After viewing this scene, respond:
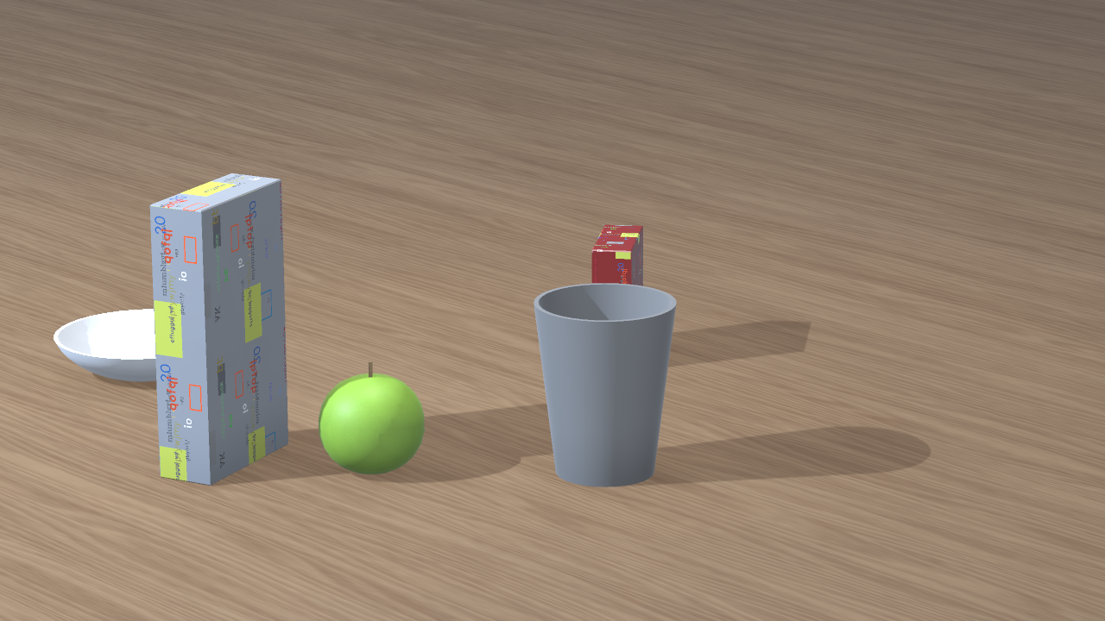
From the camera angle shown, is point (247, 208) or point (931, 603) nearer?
point (931, 603)

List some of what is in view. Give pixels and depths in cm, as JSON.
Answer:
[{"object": "box", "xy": [219, 327], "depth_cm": 211.4}]

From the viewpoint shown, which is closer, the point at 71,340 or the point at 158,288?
the point at 158,288

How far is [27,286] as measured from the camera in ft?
8.500

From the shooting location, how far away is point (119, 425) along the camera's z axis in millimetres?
2250

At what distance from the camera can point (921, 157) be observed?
3002 millimetres

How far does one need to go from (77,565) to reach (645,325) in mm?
383

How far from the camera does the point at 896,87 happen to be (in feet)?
10.801

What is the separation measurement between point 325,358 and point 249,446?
0.804 feet

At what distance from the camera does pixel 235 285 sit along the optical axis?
2125mm

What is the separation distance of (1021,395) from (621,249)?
297 millimetres

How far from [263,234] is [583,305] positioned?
21.2 centimetres

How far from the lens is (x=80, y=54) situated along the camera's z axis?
3.464m

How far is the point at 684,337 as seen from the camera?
2449 mm

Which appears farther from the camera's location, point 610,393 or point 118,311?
point 118,311

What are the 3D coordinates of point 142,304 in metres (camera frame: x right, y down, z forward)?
(-0.313, -0.004, 2.540)

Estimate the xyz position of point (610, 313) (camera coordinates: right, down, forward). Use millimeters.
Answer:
(38, 2, 2166)

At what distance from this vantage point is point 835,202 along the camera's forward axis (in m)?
2.842
